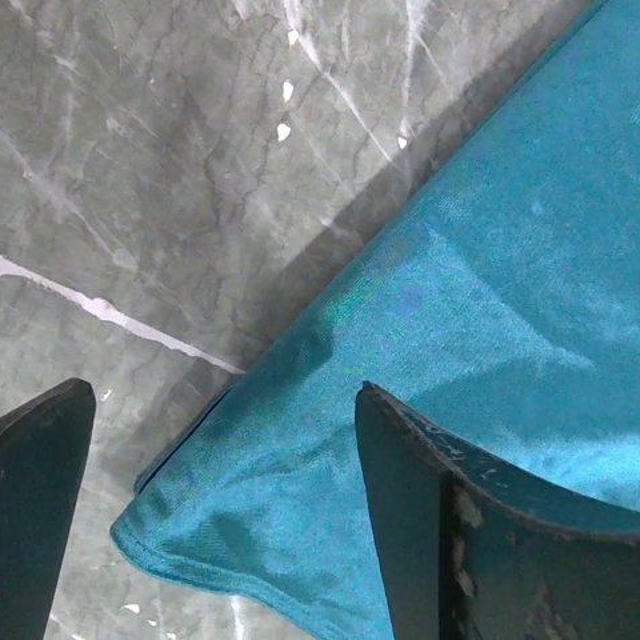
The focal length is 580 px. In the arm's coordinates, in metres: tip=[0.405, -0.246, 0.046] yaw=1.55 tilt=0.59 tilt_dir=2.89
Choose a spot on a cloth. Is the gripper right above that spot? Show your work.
Cloth: at (570, 303)
Spot straight below the gripper: (210, 348)
Offset right in the image ~ 0.119 m
Offset up in the image ~ 0.011 m
Image right, in the arm's axes = (cos(yaw), sin(yaw)) = (cos(1.55), sin(1.55)) = (0.021, 1.000)
Image up, in the arm's axes = (-sin(yaw), cos(yaw)) = (-1.000, 0.021)
Move = offset right * image right + offset up * image up = 0.119 * (0.021, 1.000) + 0.011 * (-1.000, 0.021) = (-0.009, 0.119) m
New position = tip + move = (0.405, -0.246) + (-0.009, 0.119) = (0.396, -0.127) m
Length of the move = sqrt((-0.009)**2 + 0.119**2) = 0.119 m
Lined up (within 0.02 m)? 0.119 >= 0.02, so no
